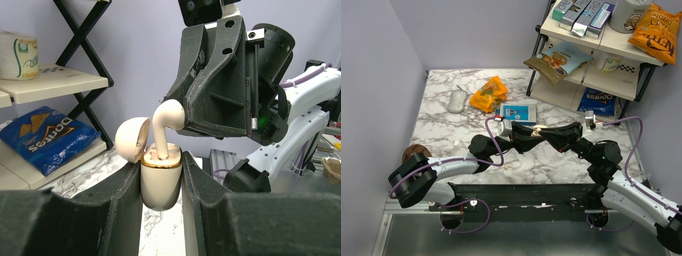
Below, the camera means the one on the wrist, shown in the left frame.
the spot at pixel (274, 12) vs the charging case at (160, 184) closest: charging case at (160, 184)
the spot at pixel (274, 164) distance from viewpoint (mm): 409
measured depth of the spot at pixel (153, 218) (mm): 47
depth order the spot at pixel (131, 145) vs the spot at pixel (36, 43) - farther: spot at pixel (36, 43)
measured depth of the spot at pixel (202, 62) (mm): 173
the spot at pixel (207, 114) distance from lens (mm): 127
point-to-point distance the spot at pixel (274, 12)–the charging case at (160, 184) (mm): 639
